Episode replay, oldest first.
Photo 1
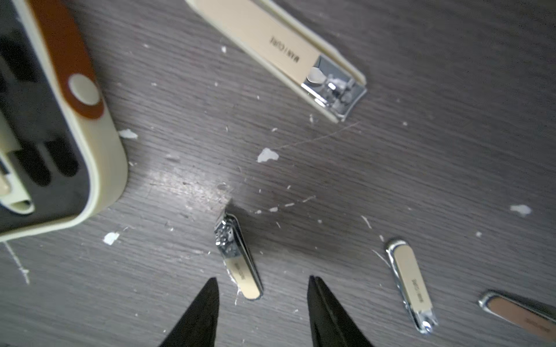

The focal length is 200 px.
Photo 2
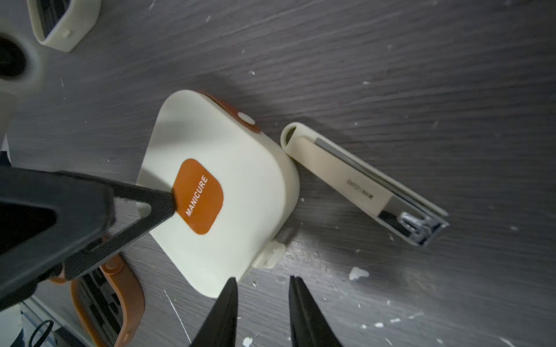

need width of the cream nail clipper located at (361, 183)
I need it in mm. The cream nail clipper located at (361, 183): about 22 mm.
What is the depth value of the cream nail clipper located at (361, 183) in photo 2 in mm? Around 96 mm.
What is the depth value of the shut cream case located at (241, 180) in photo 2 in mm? Looks like 108 mm.
